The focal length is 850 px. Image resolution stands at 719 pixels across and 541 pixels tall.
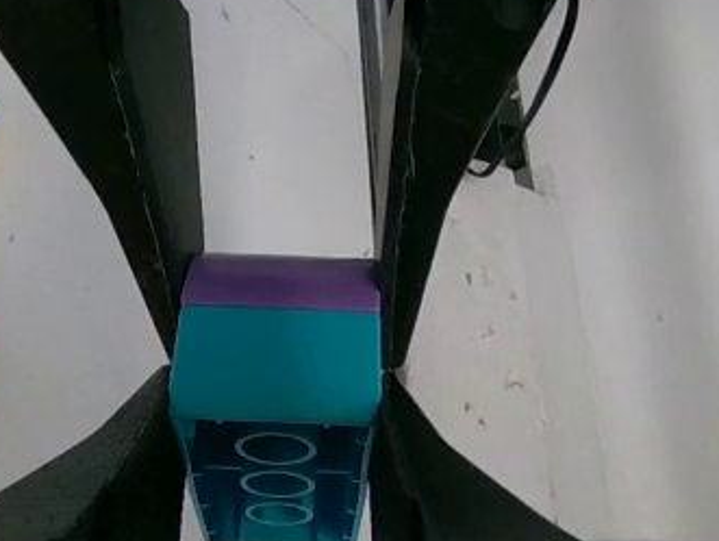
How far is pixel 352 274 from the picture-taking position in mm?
137

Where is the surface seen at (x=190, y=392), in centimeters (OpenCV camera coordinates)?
(-2.5, 1.8, 12.3)

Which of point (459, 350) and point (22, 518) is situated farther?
point (459, 350)

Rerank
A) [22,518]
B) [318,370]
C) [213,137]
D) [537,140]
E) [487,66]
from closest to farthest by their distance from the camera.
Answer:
[22,518]
[487,66]
[318,370]
[213,137]
[537,140]

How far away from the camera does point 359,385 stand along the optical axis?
125mm

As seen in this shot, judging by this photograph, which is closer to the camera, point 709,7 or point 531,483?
point 531,483

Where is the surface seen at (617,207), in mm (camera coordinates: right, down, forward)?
(183, -45, 616)

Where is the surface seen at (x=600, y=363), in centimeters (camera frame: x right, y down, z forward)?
(15.3, 6.0, 54.8)

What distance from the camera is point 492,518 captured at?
0.085m

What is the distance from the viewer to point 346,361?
12.7cm

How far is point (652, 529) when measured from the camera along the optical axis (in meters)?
0.518

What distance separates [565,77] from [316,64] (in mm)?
219

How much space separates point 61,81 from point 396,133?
0.146 ft

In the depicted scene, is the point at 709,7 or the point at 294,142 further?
the point at 709,7

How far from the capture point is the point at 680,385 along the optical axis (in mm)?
578

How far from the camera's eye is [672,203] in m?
0.644

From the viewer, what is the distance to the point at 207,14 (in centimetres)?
49.5

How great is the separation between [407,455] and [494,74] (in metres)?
0.048

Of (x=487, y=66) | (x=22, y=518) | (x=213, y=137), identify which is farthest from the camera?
(x=213, y=137)

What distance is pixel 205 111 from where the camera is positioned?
46.8 cm

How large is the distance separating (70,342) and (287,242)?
13.1cm

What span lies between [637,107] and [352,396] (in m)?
0.603

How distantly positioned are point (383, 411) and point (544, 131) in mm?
518
